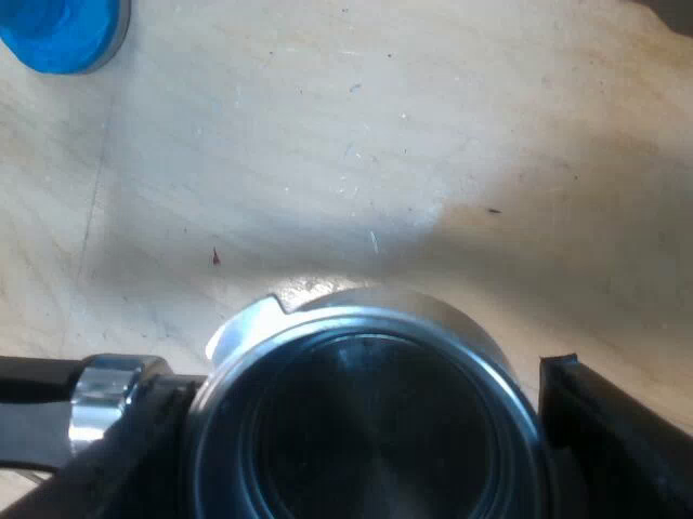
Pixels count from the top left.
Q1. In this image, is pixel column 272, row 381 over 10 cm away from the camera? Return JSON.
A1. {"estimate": true}

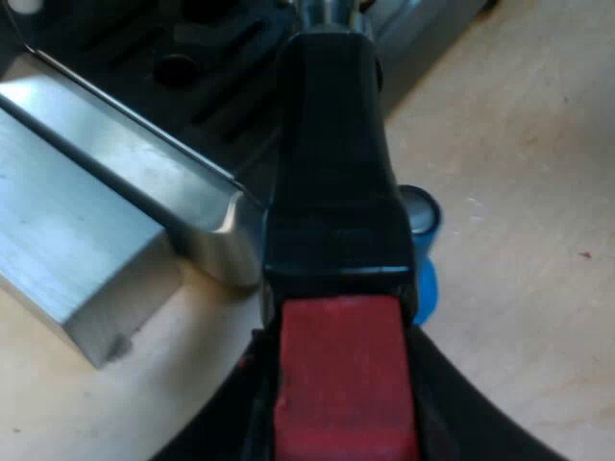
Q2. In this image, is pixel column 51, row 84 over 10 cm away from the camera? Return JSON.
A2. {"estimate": true}

